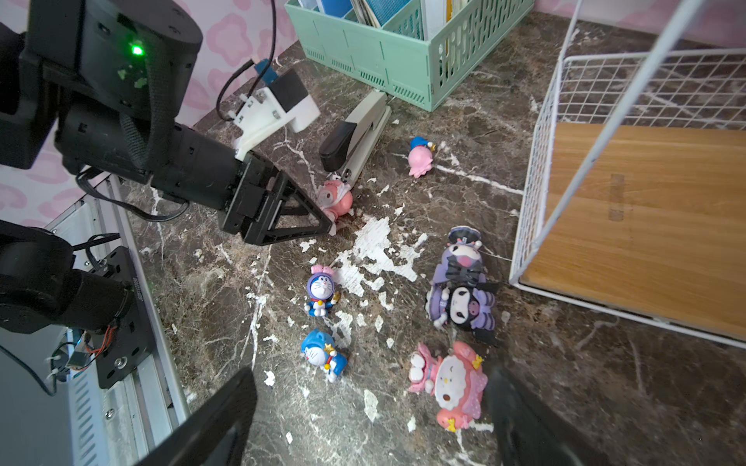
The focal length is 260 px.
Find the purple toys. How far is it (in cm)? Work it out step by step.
Position in the image: (459, 282)
Opposite edges: (460, 328), (467, 226)
Size in pixels = sqrt((467 - 460)^2 + (328 - 226)^2) = 102 px
Physical size ≈ 9.2 cm
Distance = focal length * physical size / size in pixels = 260 * 9.2 / 102 = 23.5 cm
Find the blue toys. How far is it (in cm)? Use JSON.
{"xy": [321, 288], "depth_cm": 27.5}
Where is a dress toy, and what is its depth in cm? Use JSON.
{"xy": [448, 383], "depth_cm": 19.9}
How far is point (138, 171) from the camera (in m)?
0.193
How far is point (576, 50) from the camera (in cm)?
36.1
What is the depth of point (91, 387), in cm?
32.4
